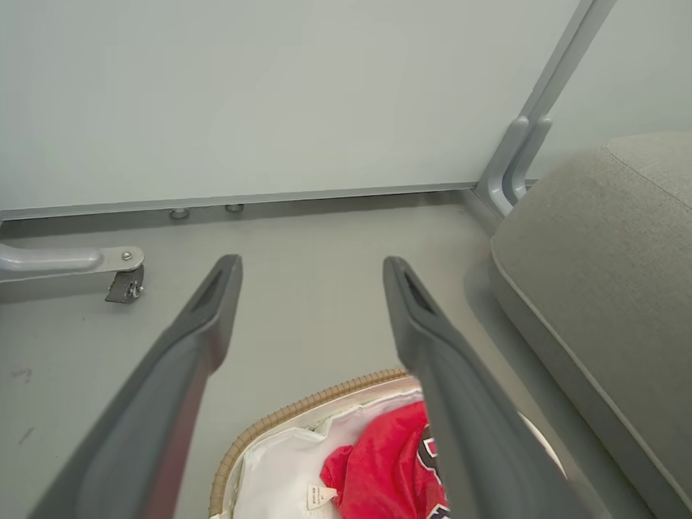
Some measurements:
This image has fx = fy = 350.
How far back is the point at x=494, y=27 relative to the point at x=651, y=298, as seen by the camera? 0.157 meters, approximately.
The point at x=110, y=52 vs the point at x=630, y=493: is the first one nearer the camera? Yep
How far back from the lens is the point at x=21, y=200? Roughly 0.478 meters.
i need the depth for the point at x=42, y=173 0.461 meters, roughly.
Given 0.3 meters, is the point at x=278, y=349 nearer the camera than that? Nope
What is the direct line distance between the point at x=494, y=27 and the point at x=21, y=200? Estimated: 0.790 meters.
